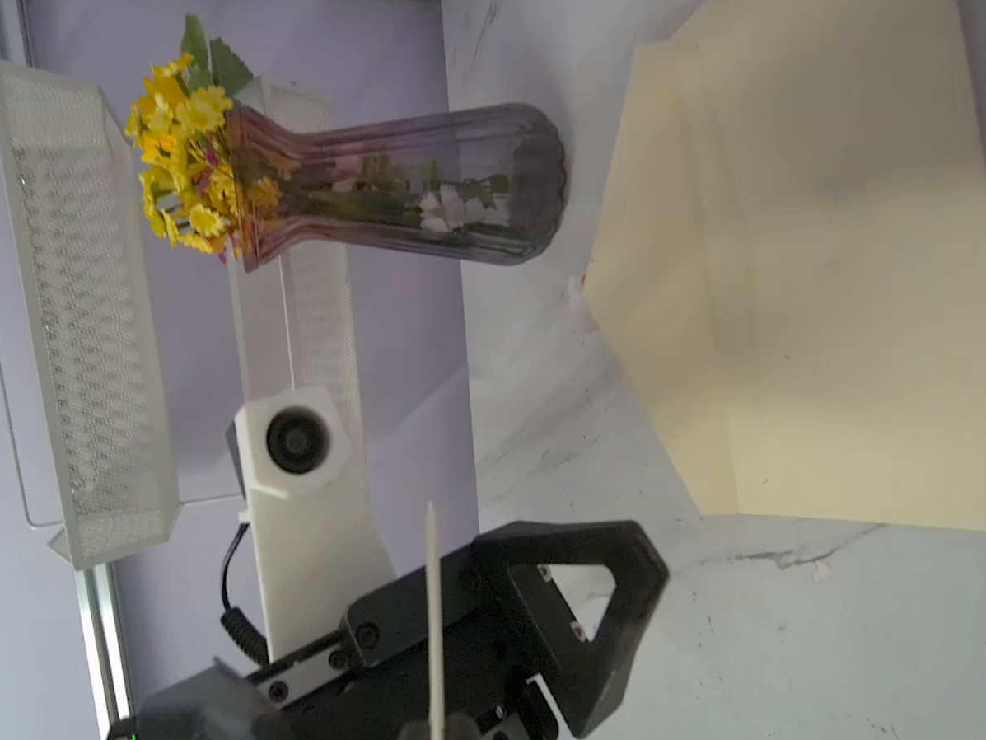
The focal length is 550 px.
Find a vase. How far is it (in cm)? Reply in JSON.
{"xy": [441, 185], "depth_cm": 36.9}
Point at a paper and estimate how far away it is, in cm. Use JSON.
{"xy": [798, 280], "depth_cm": 22.7}
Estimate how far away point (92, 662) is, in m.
0.55
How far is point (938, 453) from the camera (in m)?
0.19
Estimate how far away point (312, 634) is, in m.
0.19
